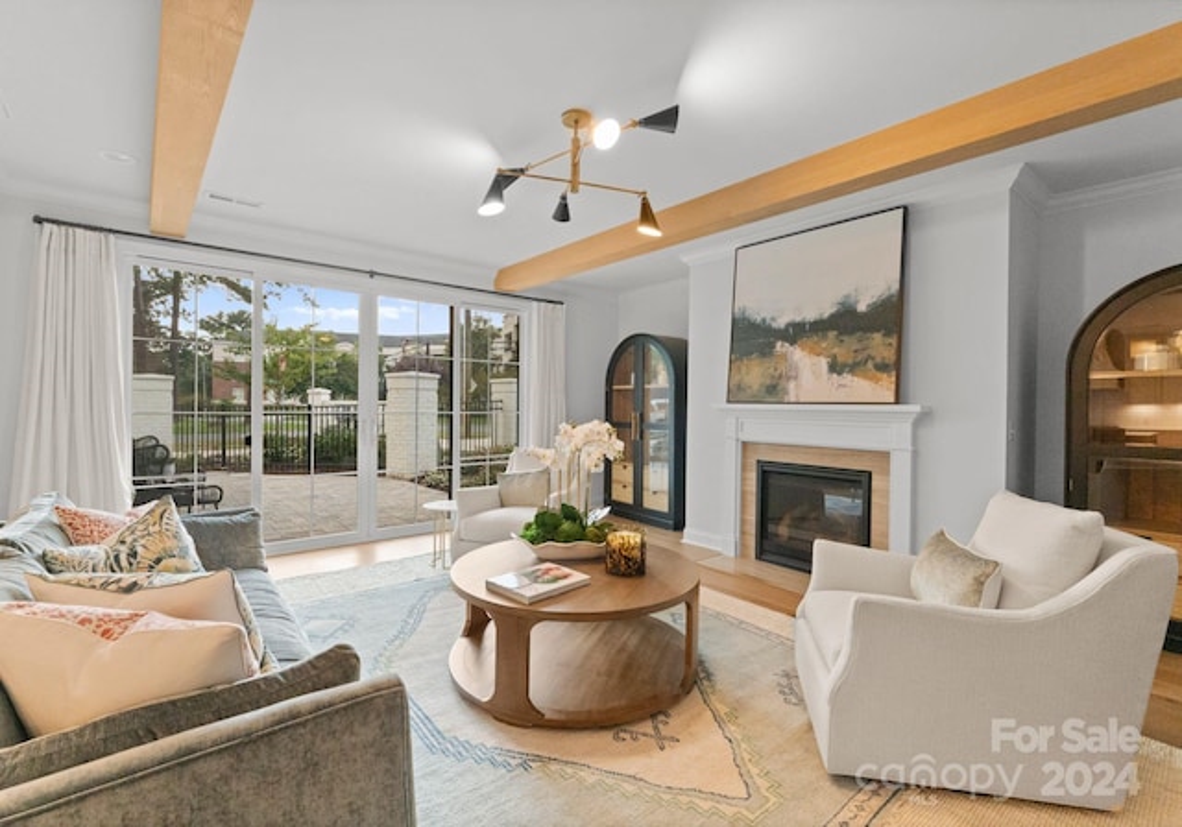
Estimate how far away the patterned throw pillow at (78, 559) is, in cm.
168.6
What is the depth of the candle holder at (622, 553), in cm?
245.7
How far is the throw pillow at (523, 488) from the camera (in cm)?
419.9
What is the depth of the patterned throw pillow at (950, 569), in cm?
196.0
